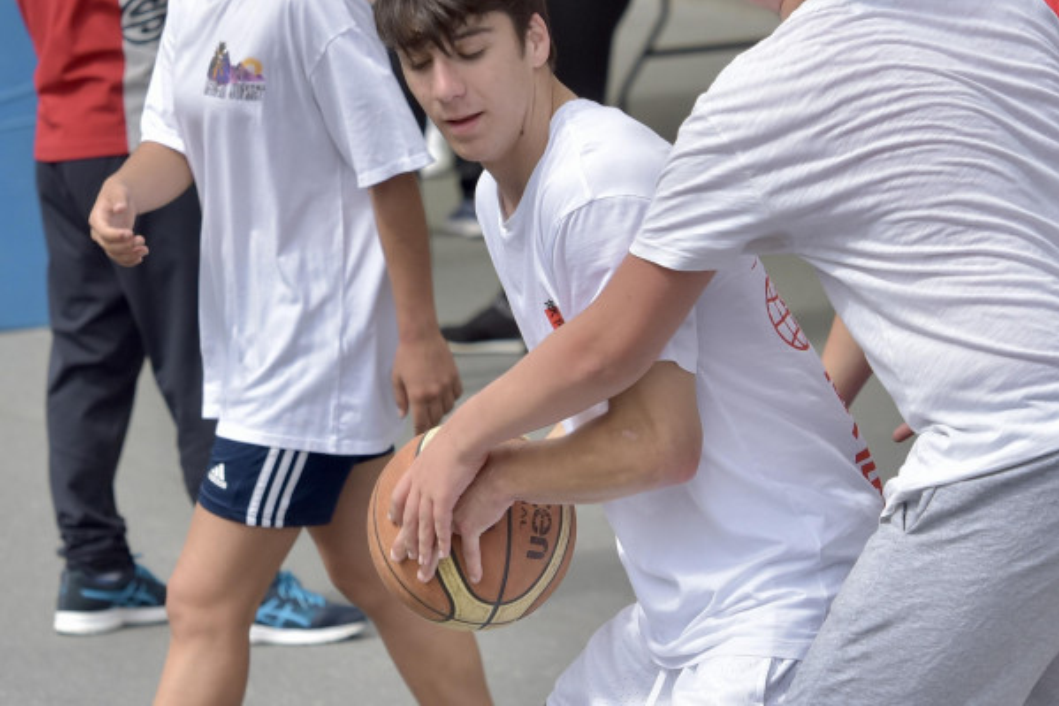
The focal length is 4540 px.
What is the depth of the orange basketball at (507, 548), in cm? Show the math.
Edges: (375, 484), (558, 587)
Real size ≈ 25.6 cm
Size in pixels = sqrt((558 - 375)^2 + (587 - 484)^2) = 210 px
Distance = focal length * real size / size in pixels = 4540 * 25.6 / 210 = 553.4 cm
